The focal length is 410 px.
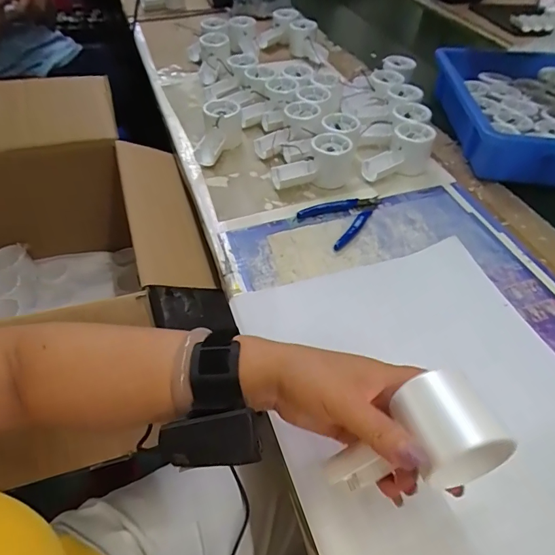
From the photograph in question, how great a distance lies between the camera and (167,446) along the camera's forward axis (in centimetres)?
28.4

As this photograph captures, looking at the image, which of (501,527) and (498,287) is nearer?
(501,527)

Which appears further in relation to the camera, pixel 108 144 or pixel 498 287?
pixel 108 144

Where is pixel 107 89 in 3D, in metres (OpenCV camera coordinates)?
(-0.293, -0.324, 0.706)

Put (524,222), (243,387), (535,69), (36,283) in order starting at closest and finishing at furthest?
(243,387)
(524,222)
(36,283)
(535,69)

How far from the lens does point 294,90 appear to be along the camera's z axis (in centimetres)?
68.0

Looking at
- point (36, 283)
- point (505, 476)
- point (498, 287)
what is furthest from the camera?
point (36, 283)

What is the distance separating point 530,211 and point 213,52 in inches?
26.01

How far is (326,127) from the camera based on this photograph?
1.981 ft

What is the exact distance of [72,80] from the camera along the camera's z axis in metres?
0.661

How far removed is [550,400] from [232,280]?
1.103 ft

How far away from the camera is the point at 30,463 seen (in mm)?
389

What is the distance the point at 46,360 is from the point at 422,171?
543 millimetres

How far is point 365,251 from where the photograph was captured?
511mm

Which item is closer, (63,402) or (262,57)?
(63,402)

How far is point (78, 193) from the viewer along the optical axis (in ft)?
2.193

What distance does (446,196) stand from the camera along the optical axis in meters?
0.585

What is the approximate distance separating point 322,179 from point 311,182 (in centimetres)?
1.7

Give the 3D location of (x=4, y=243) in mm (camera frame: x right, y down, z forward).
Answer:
(-454, -56, 683)

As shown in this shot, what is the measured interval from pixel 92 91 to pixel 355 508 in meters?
0.728

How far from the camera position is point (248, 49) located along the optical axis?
909 millimetres

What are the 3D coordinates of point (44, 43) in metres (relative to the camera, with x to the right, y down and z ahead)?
(-0.570, -0.573, 1.004)

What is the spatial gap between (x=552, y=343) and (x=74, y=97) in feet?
2.577
